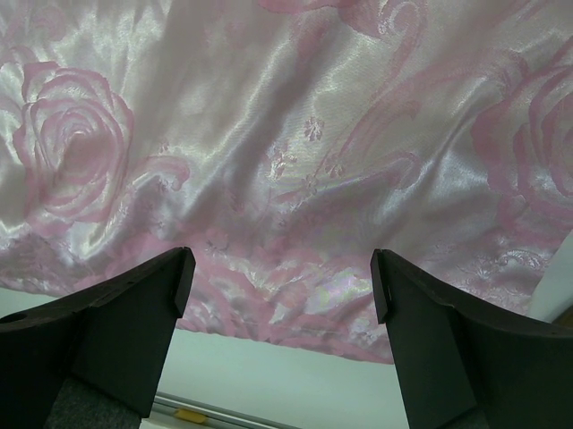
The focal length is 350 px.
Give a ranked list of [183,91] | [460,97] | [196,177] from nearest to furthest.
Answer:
[460,97], [183,91], [196,177]

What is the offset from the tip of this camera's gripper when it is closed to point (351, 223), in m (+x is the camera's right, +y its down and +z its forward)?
(0.044, -0.011, 0.086)

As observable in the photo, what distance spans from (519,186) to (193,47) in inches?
8.30

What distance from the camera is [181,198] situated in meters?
0.265

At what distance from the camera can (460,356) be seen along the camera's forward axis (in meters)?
0.074

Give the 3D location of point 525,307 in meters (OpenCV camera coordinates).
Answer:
(0.159, 0.065, 0.239)

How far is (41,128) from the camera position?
10.76 inches

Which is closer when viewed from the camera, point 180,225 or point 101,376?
point 101,376

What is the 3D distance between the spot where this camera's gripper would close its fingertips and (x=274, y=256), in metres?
0.120

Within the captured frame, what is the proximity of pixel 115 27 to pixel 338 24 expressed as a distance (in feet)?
0.490

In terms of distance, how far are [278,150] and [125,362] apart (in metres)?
0.157

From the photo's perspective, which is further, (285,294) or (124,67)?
(285,294)

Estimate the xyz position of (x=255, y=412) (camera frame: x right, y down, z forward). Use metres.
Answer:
(-0.041, 0.210, 0.365)

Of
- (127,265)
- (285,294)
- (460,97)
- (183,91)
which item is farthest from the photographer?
(127,265)

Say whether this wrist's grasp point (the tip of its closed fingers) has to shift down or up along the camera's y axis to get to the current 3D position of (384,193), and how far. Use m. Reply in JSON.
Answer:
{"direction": "up", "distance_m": 0.030}

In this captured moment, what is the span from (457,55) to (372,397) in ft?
0.935

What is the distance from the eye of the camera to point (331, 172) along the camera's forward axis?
0.219 metres

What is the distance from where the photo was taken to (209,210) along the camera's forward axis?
25.9 centimetres

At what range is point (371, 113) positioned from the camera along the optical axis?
0.203 meters

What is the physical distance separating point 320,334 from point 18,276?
303 millimetres

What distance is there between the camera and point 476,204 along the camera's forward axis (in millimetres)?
207

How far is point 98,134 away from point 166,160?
0.193 ft

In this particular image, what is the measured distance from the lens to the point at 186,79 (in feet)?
0.752

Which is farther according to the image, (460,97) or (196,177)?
(196,177)

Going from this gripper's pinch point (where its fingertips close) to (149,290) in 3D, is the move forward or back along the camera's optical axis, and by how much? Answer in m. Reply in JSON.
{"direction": "back", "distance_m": 0.036}

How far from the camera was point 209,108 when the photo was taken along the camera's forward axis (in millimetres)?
232

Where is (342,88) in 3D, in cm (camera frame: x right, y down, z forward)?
(2.8, -7.2, 20.5)
